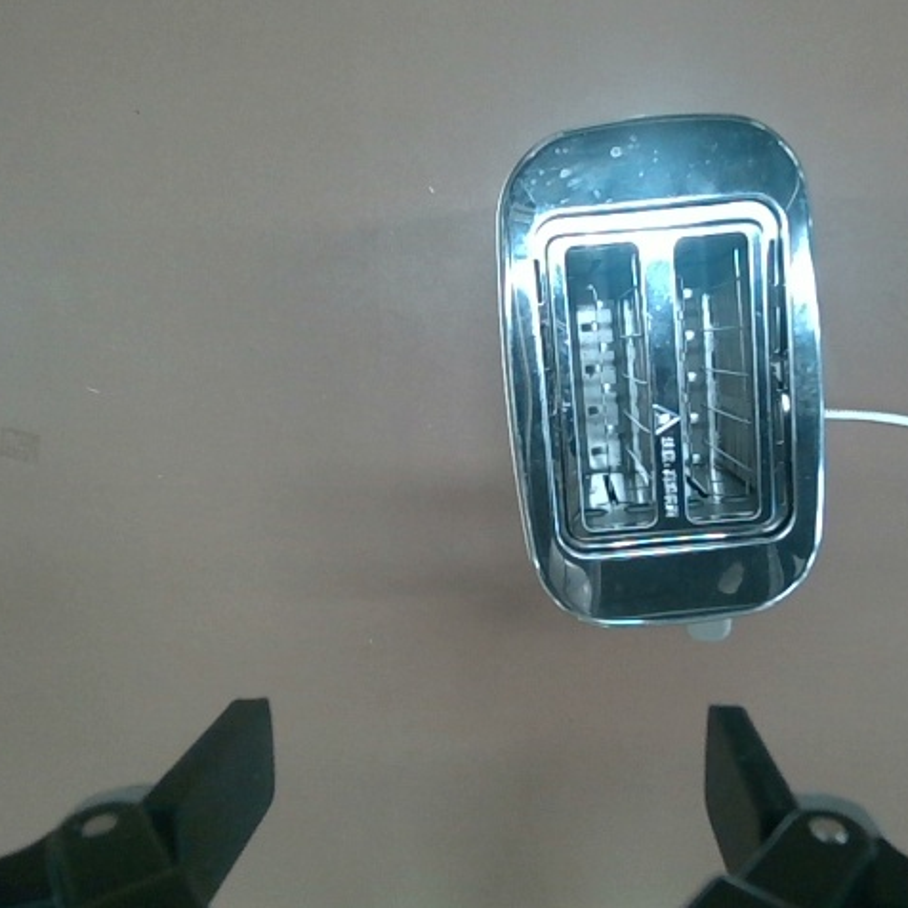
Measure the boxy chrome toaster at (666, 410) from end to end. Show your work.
Physical size: about 24.7 cm
Edge pixels: (644, 118), (683, 620)
Size in pixels = sqrt((683 - 644)^2 + (620 - 118)^2) = 504 px
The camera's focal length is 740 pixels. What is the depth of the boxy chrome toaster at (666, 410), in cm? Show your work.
Distance from the camera = focal length * physical size / size in pixels = 740 * 24.7 / 504 = 36.3 cm
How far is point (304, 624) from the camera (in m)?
0.57
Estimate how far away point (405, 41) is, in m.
0.51
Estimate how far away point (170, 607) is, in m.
0.57
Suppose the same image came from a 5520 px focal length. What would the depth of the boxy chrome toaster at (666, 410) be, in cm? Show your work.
Distance from the camera = focal length * physical size / size in pixels = 5520 * 24.7 / 504 = 270.5 cm
